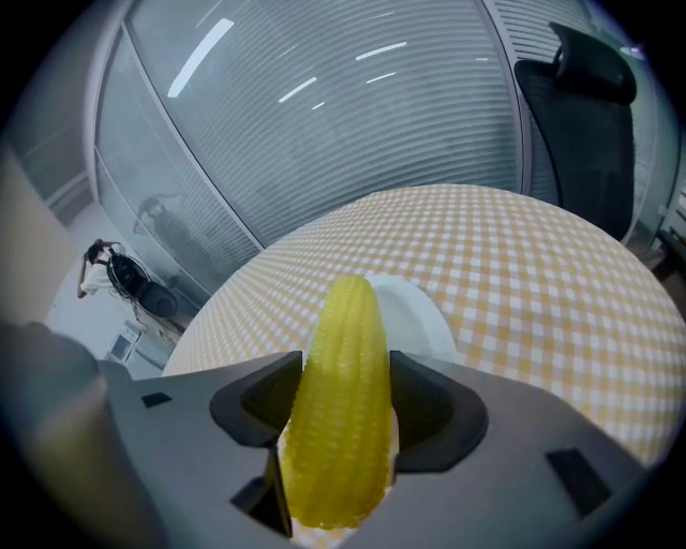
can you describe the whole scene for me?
a gripper is holding a yellow corn cob above a table with a yellow and white checked cloth, and there's a white plate behind the cob. around the table it looks like an office, with glass walls, blinds and a black chair. someone is off to the left in the background.
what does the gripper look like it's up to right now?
holding a corn cob over a table
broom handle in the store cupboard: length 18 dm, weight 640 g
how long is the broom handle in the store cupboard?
the broom handle is 18 dm long.
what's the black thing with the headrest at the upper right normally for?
it's an office chair, so it's for sitting on, usually at a desk.
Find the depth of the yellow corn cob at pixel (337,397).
6.5 centimetres
